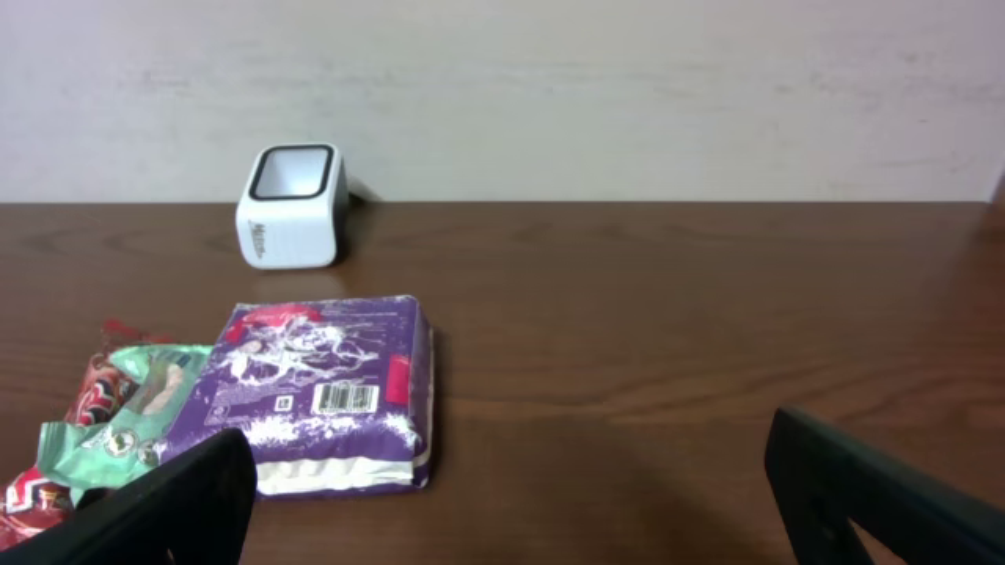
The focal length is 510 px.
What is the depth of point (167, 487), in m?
0.073
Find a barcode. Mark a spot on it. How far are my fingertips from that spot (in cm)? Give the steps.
Where the fingertips would meet: pixel (496, 467), depth ~ 9.5 cm
Barcode: pixel (339, 399), depth ~ 25.4 cm
Forward = object depth - fingertip depth = 25.4 - 9.5 = 15.9 cm
Right of the fingertips ~ -7.9 cm
Down from the fingertips ~ 2.5 cm
Distance = sqrt(forward**2 + right**2 + down**2) = sqrt(15.9**2 + (-7.9)**2 + 2.5**2) = 17.9 cm
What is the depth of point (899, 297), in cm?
42.2
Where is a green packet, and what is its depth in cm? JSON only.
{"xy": [91, 455], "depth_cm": 24.7}
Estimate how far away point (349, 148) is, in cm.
58.6
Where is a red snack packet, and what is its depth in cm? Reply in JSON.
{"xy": [36, 507], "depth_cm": 23.7}
